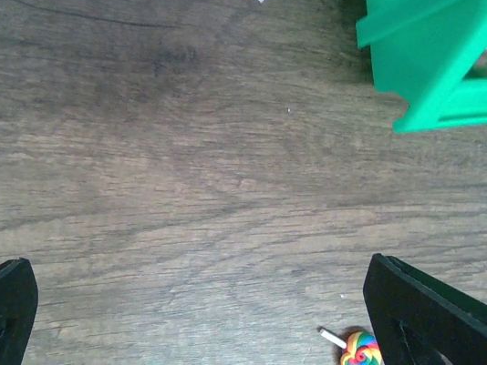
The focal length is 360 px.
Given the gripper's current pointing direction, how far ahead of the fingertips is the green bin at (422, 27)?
About 9 cm
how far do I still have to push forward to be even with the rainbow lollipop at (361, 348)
About 7 cm
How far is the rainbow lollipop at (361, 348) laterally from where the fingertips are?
Right 10 cm
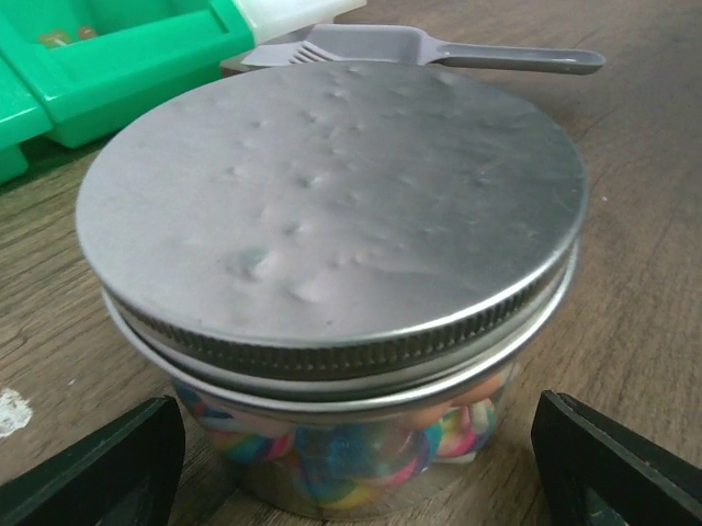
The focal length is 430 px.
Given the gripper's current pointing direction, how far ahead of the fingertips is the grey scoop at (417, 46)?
About 22 cm
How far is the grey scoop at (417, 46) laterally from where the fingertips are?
Right 4 cm
